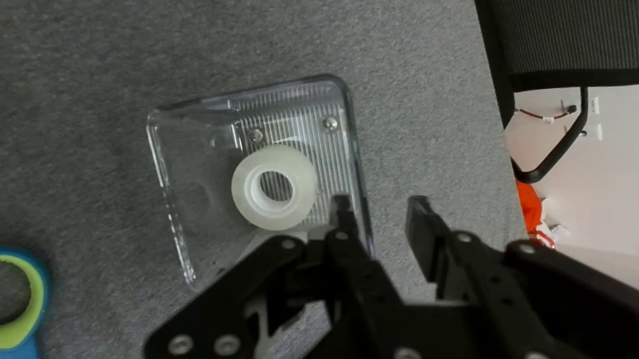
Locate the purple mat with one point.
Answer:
Purple mat not visible
